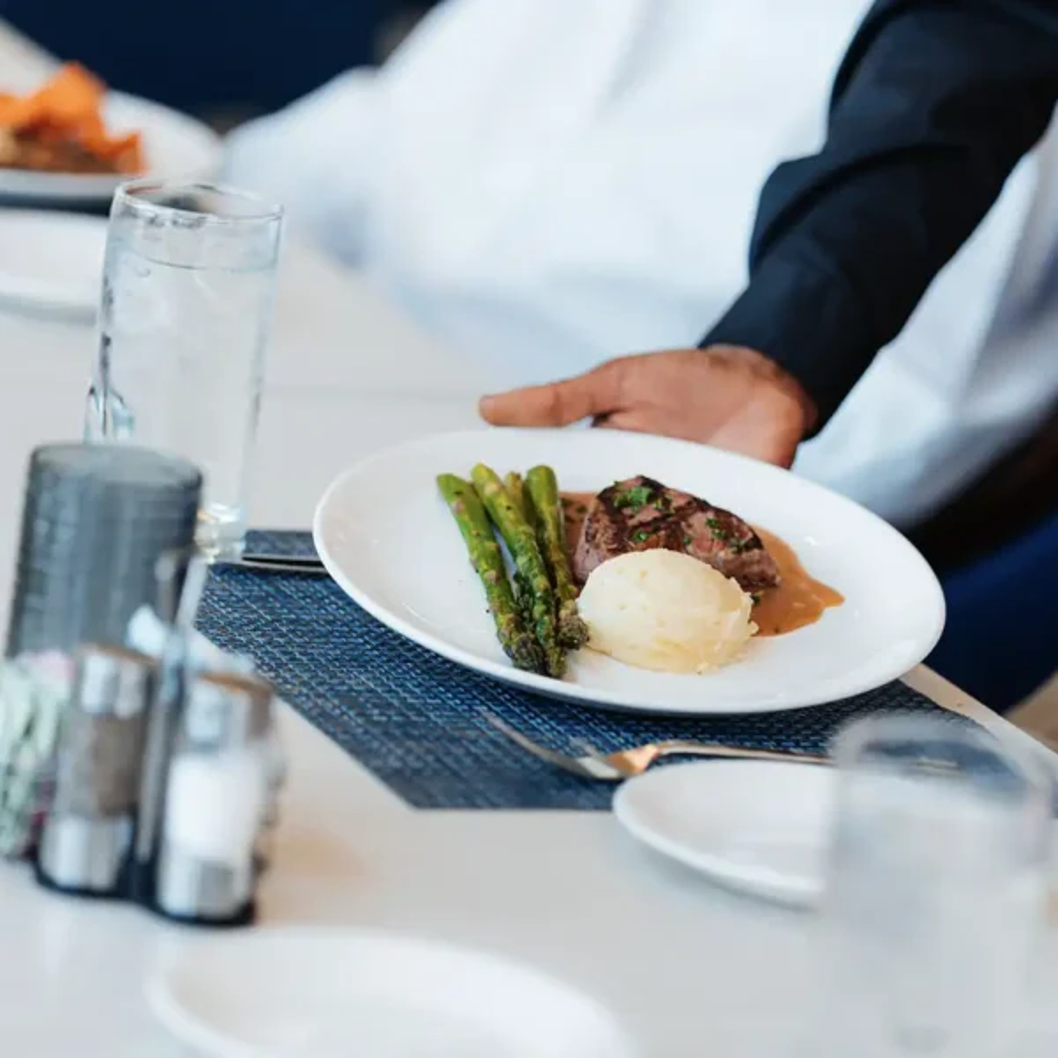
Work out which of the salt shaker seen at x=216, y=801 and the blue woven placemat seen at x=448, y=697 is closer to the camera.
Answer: The salt shaker
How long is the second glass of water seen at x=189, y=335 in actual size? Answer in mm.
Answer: About 171 mm
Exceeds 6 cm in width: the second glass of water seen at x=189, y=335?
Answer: Yes
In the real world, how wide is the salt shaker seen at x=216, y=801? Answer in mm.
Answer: About 35 mm
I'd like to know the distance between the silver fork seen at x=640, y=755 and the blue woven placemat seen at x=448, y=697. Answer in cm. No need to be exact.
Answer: About 9 cm
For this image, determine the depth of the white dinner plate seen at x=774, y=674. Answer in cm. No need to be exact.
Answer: About 132 cm
